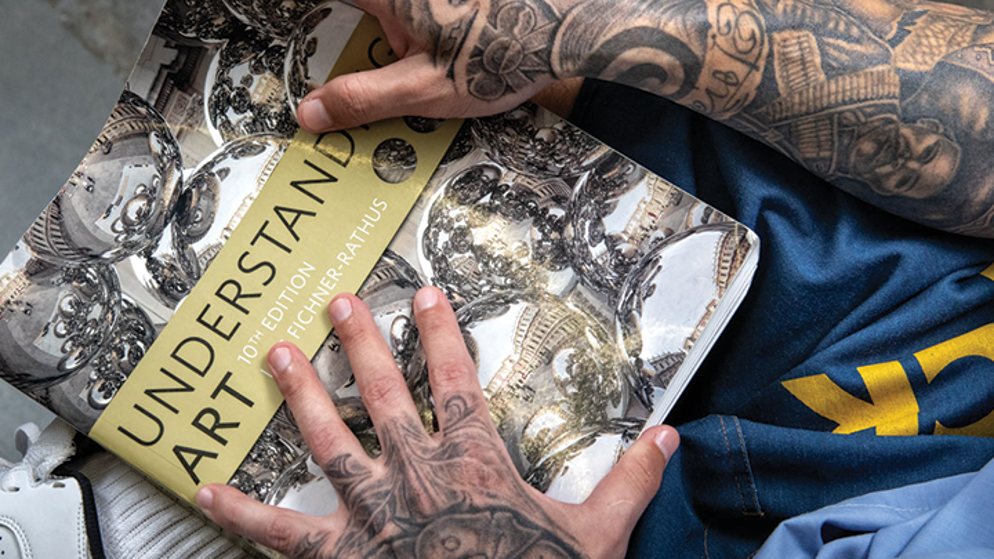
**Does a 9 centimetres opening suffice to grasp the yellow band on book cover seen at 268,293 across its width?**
yes

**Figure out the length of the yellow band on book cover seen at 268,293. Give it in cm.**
I'd put the yellow band on book cover seen at 268,293 at 20.5 centimetres.

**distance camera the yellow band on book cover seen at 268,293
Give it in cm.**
33.4 centimetres.

